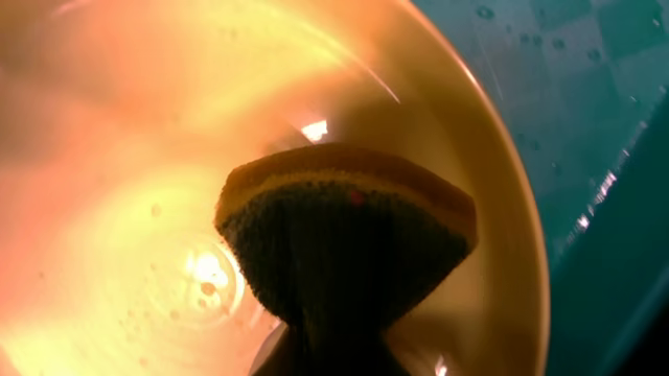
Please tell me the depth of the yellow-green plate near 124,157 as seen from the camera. 3.8 in
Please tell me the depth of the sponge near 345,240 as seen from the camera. 2.6 in
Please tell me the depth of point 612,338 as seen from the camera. 3.1 in
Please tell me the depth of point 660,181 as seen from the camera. 3.0 in
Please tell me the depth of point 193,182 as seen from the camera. 3.7 in
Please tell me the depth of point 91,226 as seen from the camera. 4.0 in
